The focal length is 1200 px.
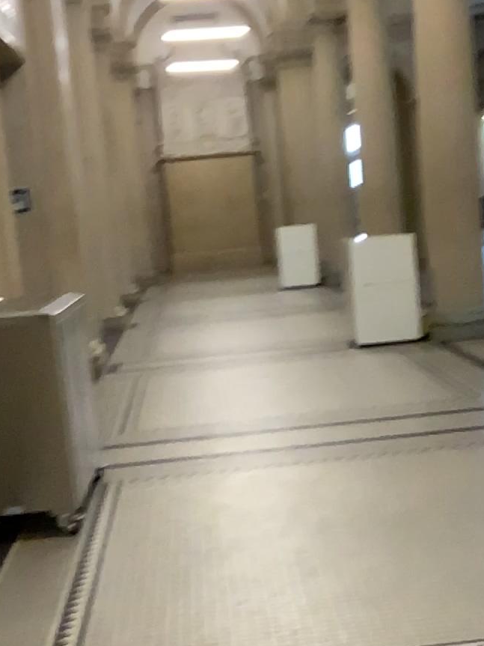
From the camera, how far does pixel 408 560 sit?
4.45 m

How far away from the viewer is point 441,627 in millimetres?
3761

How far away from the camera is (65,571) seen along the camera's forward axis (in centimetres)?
472

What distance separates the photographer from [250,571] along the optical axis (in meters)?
4.50
